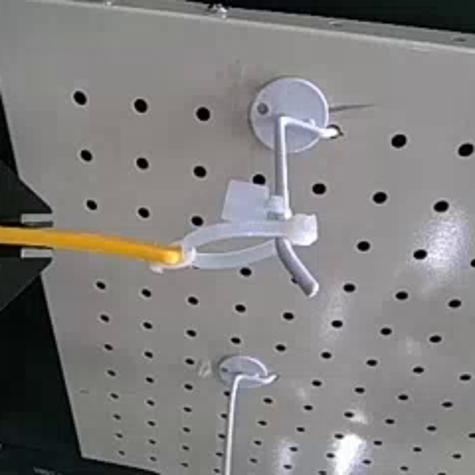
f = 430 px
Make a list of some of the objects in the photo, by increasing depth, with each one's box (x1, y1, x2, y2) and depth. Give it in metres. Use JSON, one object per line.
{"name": "white metal hook", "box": [269, 115, 340, 297], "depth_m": 0.110}
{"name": "silver metal part", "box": [249, 77, 329, 154], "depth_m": 0.179}
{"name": "silver metal part", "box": [218, 354, 277, 475], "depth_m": 0.287}

